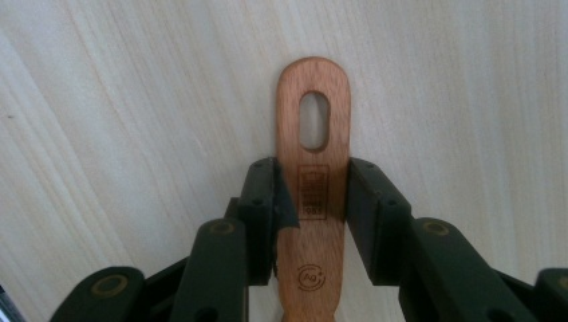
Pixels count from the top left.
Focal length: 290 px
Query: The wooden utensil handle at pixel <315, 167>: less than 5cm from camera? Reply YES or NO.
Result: NO
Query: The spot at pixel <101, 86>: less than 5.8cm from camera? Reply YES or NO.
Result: NO
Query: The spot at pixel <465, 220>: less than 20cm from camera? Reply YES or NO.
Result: YES
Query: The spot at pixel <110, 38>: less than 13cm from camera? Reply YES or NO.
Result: YES
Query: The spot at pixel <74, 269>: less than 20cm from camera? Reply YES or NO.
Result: YES
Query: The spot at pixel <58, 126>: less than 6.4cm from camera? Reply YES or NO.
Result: NO
